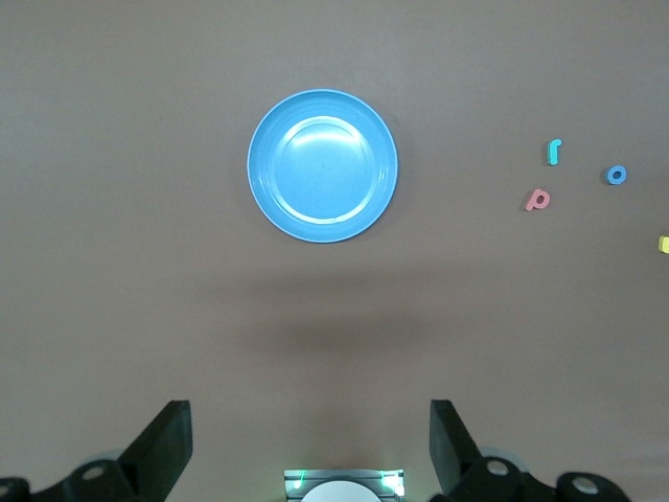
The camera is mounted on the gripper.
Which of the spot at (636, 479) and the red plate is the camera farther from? This photo doesn't show any red plate.
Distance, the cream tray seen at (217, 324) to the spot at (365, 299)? I can't spot any cream tray.
